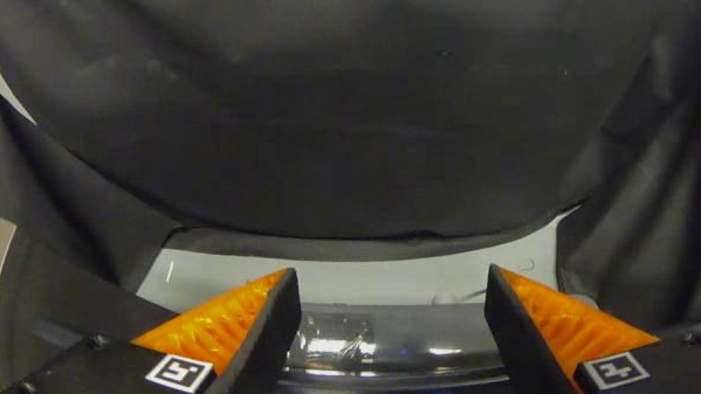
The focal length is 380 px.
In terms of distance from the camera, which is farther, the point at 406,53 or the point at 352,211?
the point at 352,211

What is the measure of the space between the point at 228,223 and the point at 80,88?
0.62m

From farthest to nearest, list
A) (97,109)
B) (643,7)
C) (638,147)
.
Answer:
(638,147)
(97,109)
(643,7)

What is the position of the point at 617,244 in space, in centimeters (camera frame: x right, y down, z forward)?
(73.0, 19.9, 86.5)

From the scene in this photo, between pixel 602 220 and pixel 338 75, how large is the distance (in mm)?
878

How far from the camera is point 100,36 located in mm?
550

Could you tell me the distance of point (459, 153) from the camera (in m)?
0.80

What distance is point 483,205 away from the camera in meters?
0.99

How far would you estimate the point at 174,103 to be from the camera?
0.71 metres

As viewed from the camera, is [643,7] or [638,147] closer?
[643,7]

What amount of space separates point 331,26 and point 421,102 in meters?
0.24

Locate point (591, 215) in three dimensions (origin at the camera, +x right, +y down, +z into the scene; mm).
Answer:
(716, 101, 978)

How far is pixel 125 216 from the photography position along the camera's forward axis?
94.9cm

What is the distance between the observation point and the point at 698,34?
1.502 ft

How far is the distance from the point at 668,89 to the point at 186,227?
55.93 inches

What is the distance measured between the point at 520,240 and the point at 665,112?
63.2 centimetres

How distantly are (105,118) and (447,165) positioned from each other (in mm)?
798

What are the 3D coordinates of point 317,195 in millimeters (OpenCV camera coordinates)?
(-83, -2, 954)

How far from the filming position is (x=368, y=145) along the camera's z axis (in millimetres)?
789

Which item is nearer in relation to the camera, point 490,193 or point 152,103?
point 152,103

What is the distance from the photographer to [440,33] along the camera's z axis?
542mm

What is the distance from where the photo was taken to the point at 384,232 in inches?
43.28

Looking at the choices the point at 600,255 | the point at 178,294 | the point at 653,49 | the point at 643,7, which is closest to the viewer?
the point at 643,7
